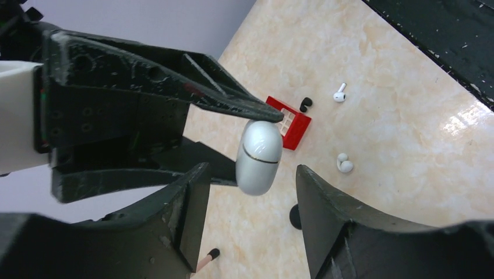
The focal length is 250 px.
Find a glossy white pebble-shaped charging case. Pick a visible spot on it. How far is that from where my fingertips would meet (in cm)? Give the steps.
Where the fingertips would meet: pixel (251, 172), depth ≈ 14.9 cm
Glossy white pebble-shaped charging case: pixel (261, 142), depth ≈ 13.9 cm
Ahead = object depth - fingertip depth = 13.9 - 14.9 = -1.0 cm
Right of the fingertips ≈ 0.6 cm
Down from the fingertips ≈ -1.8 cm
Total distance = √(ahead² + right² + down²) = √((-1.0)² + 0.6² + (-1.8)²) = 2.1 cm
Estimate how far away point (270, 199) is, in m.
0.47
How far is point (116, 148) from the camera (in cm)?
16.0
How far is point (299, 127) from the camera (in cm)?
42.3
